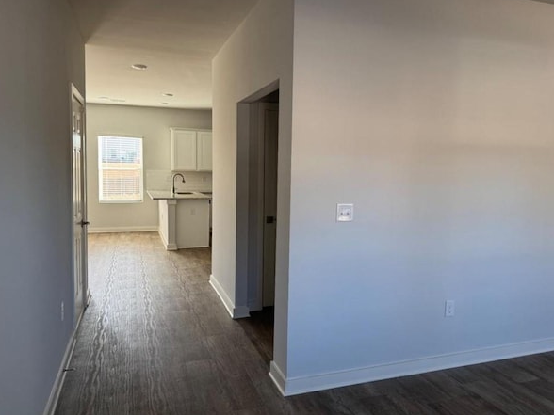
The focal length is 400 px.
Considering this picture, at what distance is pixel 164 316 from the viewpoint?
3.83 m

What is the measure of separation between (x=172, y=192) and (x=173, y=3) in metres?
5.33

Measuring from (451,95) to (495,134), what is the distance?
0.47 meters

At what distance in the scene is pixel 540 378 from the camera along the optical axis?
9.31 feet

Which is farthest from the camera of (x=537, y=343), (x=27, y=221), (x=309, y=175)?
(x=537, y=343)

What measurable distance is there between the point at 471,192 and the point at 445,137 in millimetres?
460

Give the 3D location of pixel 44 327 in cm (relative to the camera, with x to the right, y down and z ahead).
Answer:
(-130, 67, 225)

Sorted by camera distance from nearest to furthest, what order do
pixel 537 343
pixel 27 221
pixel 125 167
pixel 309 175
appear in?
1. pixel 27 221
2. pixel 309 175
3. pixel 537 343
4. pixel 125 167

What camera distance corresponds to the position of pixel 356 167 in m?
2.58

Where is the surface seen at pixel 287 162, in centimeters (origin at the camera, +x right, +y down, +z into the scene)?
(7, -28, 248)

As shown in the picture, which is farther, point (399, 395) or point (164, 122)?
point (164, 122)

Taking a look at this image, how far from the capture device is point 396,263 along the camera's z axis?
275 cm

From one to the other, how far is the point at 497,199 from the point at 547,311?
107 cm

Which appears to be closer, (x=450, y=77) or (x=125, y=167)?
(x=450, y=77)

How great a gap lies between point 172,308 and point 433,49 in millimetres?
3270

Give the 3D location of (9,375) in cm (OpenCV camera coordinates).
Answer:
(-107, 68, 162)

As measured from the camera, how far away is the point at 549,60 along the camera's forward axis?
119 inches

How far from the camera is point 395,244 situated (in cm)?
273

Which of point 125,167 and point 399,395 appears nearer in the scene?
point 399,395

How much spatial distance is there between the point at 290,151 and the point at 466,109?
4.45 ft

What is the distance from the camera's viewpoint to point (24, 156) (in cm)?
185

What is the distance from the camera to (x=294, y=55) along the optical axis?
239cm

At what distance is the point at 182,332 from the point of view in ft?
11.4
